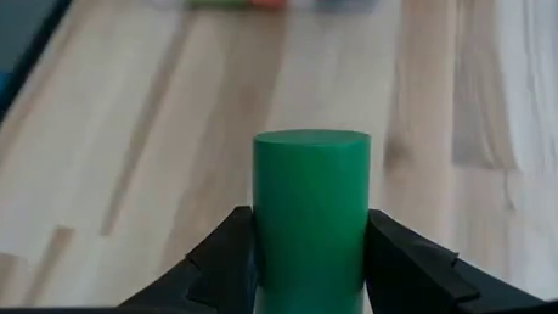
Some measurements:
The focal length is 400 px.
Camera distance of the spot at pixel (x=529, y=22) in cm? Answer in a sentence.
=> It's roughly 30 cm from the lens.
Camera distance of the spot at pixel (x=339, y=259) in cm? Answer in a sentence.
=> It's roughly 9 cm from the lens.
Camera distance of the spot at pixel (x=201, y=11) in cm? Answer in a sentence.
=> It's roughly 36 cm from the lens.
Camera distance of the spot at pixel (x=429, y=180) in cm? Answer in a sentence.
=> It's roughly 26 cm from the lens.
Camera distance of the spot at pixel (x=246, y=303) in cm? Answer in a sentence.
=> It's roughly 9 cm from the lens.
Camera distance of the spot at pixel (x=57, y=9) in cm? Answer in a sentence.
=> It's roughly 40 cm from the lens.
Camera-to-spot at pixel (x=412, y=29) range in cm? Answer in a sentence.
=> It's 31 cm away.
